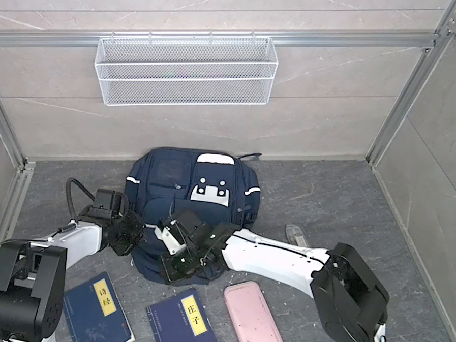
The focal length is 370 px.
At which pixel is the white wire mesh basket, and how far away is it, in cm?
(189, 75), 90.1 cm
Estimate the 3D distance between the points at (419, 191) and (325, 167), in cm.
27.1
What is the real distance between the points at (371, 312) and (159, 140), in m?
0.825
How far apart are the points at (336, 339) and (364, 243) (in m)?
0.566
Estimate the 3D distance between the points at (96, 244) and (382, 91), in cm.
91.5
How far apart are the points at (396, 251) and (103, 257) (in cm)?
80.2
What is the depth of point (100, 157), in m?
1.254
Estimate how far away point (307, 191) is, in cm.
115.7
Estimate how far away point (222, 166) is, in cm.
113.8
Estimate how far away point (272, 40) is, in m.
0.913
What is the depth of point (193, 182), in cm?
110.7
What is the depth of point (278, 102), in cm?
109.4
